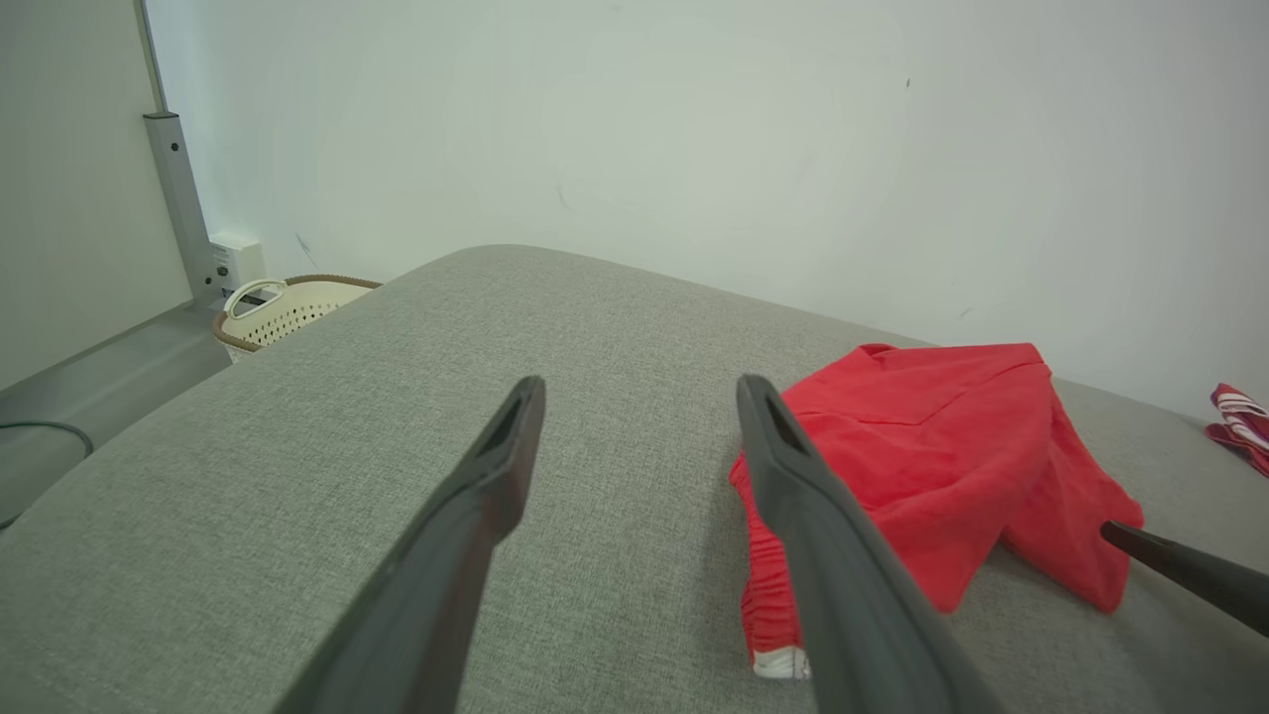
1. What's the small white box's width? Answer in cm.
approx. 7.3 cm
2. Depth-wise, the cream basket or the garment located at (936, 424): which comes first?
the garment
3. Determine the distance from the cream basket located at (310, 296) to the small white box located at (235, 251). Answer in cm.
approx. 14.3 cm
